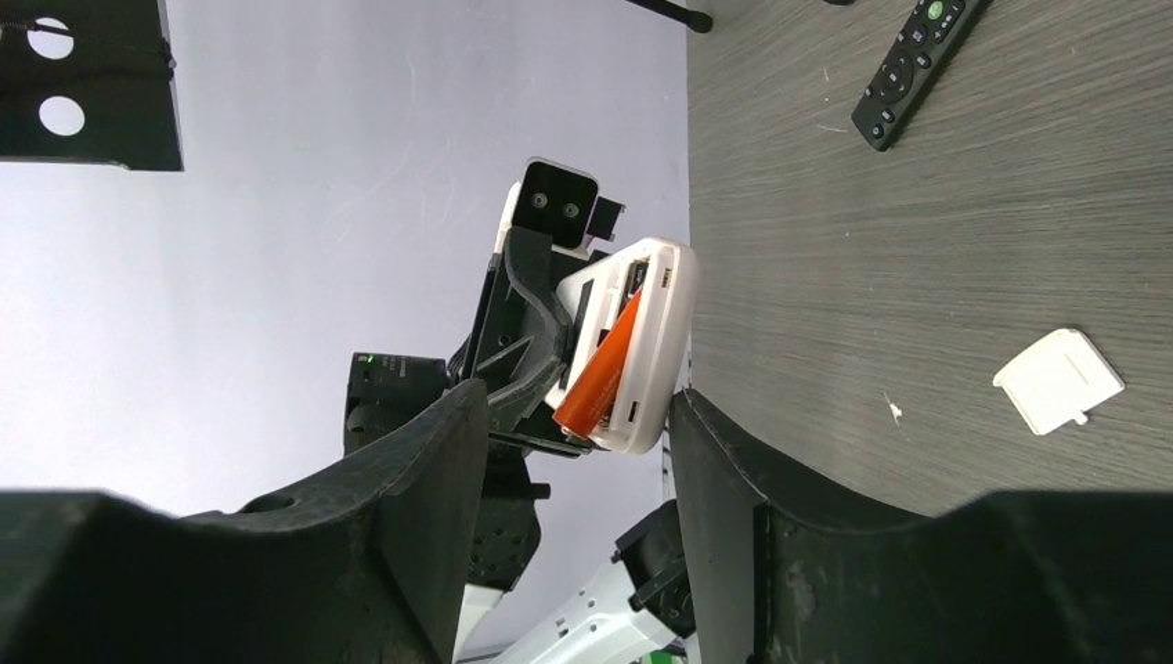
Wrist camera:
[request] Suppose you skip the orange cylindrical battery at (x=603, y=371) except when it is nearer the camera than the slim black remote. Do you skip the orange cylindrical battery at (x=603, y=371)?
A: no
B: yes
[reply] A
[request] The arm nudges the slim black remote directly toward the orange cylindrical battery at (x=603, y=371). In which image direction does the slim black remote move, right or left?
A: right
B: left
[reply] B
[request] Which edge of the image, right or left, should be trimmed inward to remove the slim black remote while keeping the orange cylindrical battery at (x=603, y=371)?
A: left
B: right
[reply] B
[request] Suppose a person claims the orange cylindrical battery at (x=603, y=371) is closer to the lens than the slim black remote. Is that person right or wrong?
A: wrong
B: right
[reply] B
[request] Suppose the image is mirrored top-to-bottom; is the orange cylindrical battery at (x=603, y=371) then positioned lower in it than the slim black remote?
A: yes
B: no
[reply] B
